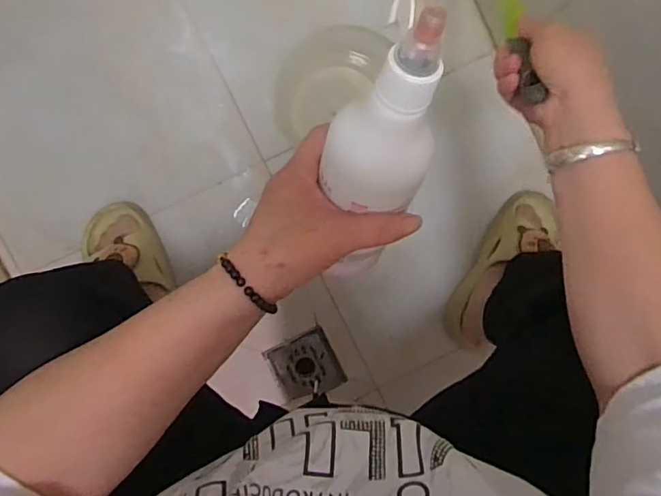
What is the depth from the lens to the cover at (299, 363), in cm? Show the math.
Edges: (295, 336), (325, 393)
Real size across the view ~ 10.0 cm
Size in pixels = sqrt((325 - 295)**2 + (393 - 336)**2) = 64 px
Focal length ~ 540 px
Depth = focal length * real size / size in pixels = 540 * 10.0 / 64 = 84.4 cm
